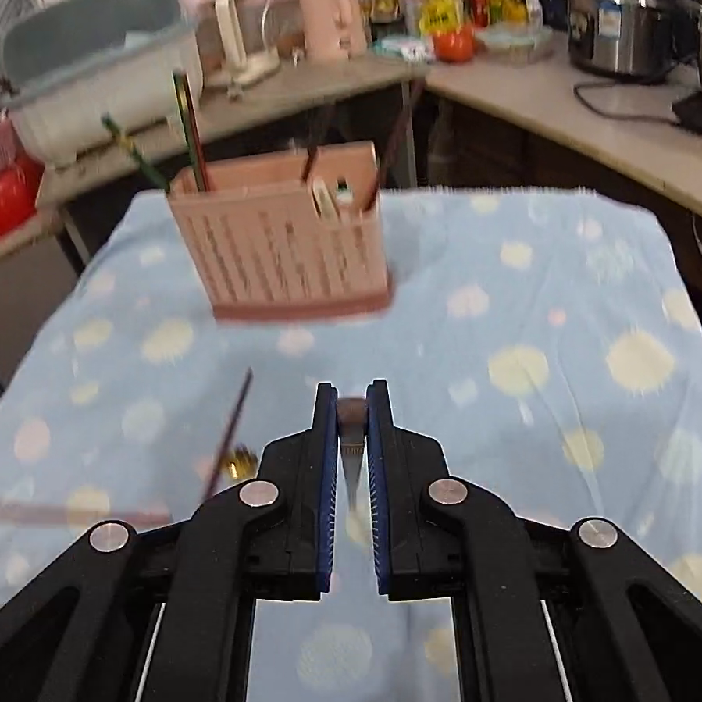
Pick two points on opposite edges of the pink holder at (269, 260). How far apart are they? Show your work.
Real size ≈ 16.0 cm
Opposite edges: (269, 154), (290, 320)
Size in the image = √((290 - 269)² + (320 - 154)²) = 167 px
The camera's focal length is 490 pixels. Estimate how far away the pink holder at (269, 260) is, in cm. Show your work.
Depth = focal length × real size / size in the image = 490 × 16.0 / 167 = 46.9 cm
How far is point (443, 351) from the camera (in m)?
0.41
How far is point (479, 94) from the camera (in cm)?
83.8
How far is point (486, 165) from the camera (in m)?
1.07
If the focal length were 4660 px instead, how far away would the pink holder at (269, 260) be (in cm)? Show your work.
Depth = focal length × real size / size in the image = 4660 × 16.0 / 167 = 446.5 cm
